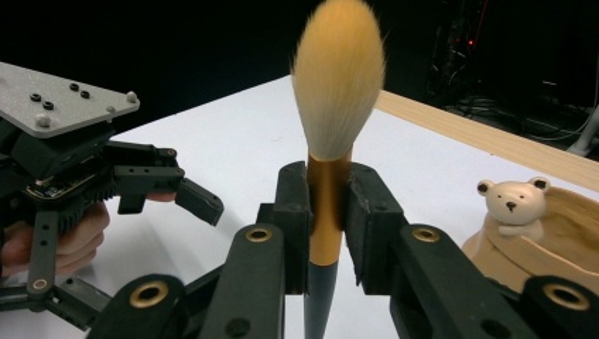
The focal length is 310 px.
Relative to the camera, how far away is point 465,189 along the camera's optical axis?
0.32m

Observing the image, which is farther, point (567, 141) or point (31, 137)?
point (567, 141)

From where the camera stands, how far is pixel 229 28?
1168 millimetres

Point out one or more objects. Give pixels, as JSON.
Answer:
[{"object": "makeup brush", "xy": [339, 78]}]

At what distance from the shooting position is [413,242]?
0.216 feet

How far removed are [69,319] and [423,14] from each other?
1.63m

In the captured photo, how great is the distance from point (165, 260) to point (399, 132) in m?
0.33

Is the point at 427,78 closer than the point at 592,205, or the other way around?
the point at 592,205

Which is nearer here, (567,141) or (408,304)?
(408,304)

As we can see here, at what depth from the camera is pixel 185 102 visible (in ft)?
3.67

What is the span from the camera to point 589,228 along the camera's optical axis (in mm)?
196

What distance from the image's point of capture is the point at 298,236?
0.07m

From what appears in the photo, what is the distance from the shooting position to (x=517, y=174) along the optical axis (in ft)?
1.09

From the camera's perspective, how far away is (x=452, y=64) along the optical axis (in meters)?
1.76

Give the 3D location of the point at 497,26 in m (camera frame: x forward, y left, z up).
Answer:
(1.650, -1.079, 0.774)

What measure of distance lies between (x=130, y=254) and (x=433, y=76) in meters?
1.66

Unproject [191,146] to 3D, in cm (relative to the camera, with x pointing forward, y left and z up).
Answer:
(43.2, 15.1, 3.2)

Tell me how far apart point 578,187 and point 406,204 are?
0.565 feet
